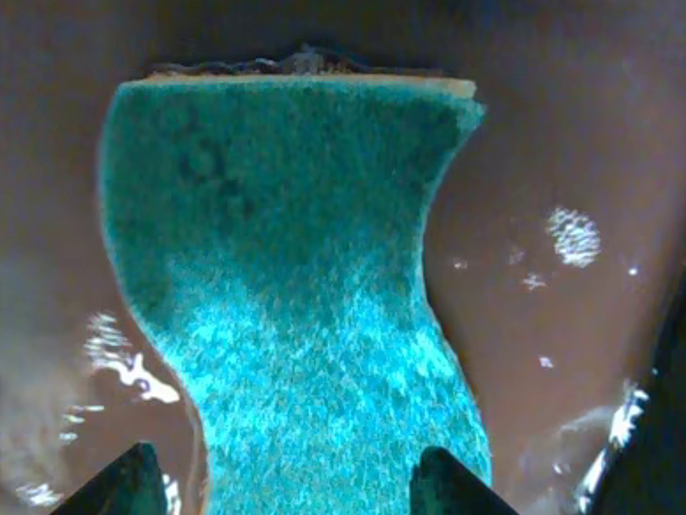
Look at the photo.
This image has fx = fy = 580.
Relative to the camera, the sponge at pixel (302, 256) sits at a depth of 13 centimetres.
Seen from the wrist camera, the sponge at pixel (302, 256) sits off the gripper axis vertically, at 2 centimetres up.
